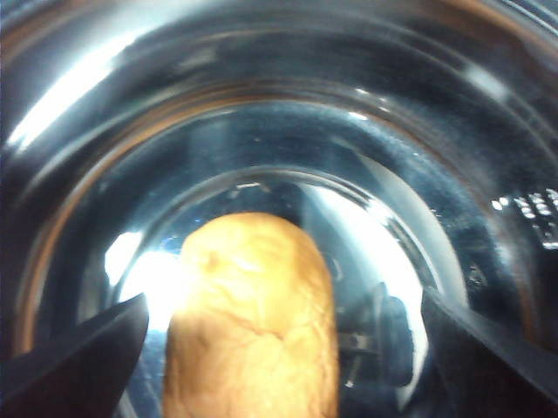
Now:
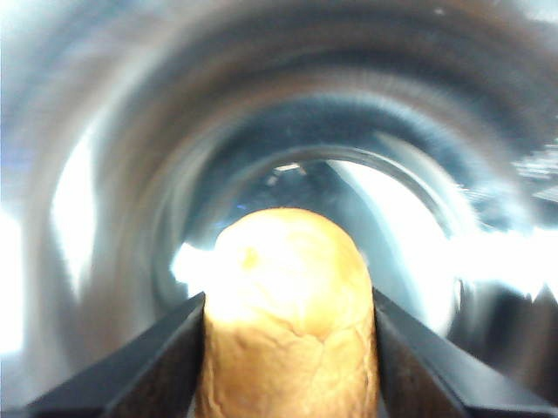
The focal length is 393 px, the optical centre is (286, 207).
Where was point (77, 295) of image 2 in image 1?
out of view
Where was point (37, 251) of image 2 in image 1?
out of view
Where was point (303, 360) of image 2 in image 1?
moved
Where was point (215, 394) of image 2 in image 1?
moved
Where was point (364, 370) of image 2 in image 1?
moved
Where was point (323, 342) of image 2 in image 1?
moved
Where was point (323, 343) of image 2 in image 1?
moved
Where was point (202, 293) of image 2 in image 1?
moved
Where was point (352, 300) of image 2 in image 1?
moved
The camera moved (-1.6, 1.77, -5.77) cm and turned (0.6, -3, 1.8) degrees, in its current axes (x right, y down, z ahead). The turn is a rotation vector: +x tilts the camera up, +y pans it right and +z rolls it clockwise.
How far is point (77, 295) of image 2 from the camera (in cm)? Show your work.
In image 1: out of view, so can't triangulate
Estimated depth ≈ 13.2 cm
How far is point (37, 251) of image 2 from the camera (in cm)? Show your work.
In image 1: out of view, so can't triangulate
Estimated depth ≈ 12.5 cm
